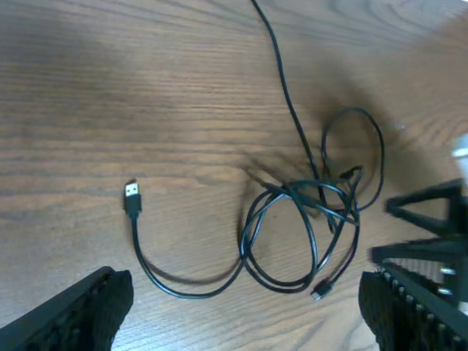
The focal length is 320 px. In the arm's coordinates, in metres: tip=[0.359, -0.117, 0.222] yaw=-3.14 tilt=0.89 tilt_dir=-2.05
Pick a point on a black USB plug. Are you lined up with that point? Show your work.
Black USB plug: at (131, 189)
Where the gripper would land if lowered vertically: (117, 276)
Gap right in the picture ≈ 0.002 m
Gap up in the picture ≈ 0.077 m
Picture right, in the arm's axes = (cos(yaw), sin(yaw)) = (cos(-3.14), sin(-3.14)) = (-1.000, -0.002)
Picture up, in the arm's axes = (-sin(yaw), cos(yaw)) = (0.002, -1.000)
Move = gap right · picture right + gap up · picture up = 0.002 · (-1.000, -0.002) + 0.077 · (0.002, -1.000) = (-0.002, -0.077) m
New position = tip + move = (0.359, -0.117) + (-0.002, -0.077) = (0.357, -0.194) m
Length of the move = √((-0.002)² + (-0.077)²) = 0.077 m
Lined up (within 0.02 m)? 0.077 ≥ 0.02, so no
